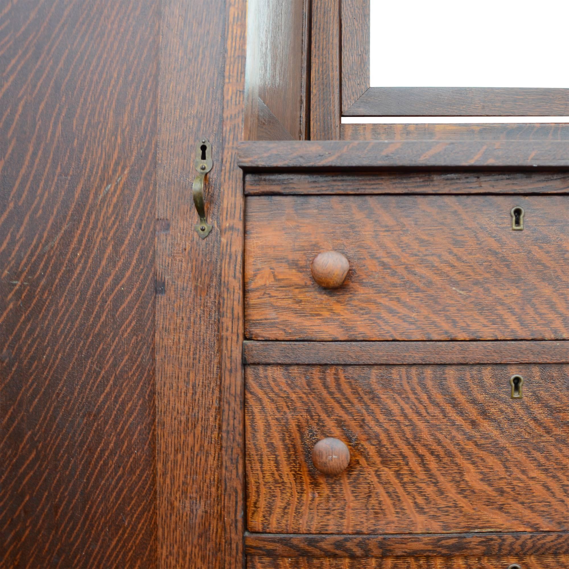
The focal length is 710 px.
camera range to the wooden drawer knob at pixel (330, 455):
70.0 cm
camera depth of the round wooden knob at pixel (330, 269):
69.8 cm
d(the wooden drawer knob at pixel (330, 455), the round wooden knob at pixel (330, 269)):
18.5 cm
estimated depth of the surface at (486, 377):
71.6 cm
lens-to-surface at (146, 323) distance:
74.7 cm
camera depth of the surface at (349, 263):
73.0 cm
lens-to-surface at (125, 318) distance:
75.0 cm
